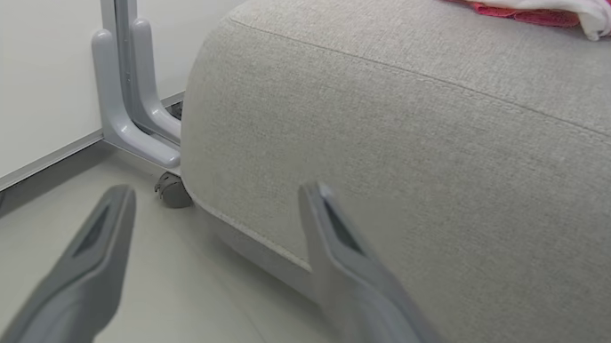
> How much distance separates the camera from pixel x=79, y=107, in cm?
Approximately 62.2 cm.
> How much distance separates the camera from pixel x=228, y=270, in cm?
Approximately 59.1 cm.
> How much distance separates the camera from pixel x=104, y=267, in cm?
Approximately 7.6 cm.
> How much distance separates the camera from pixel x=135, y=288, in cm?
Approximately 53.6 cm.
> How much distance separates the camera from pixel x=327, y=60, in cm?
Approximately 37.2 cm.
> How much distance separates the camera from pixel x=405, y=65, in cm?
Approximately 35.2 cm.
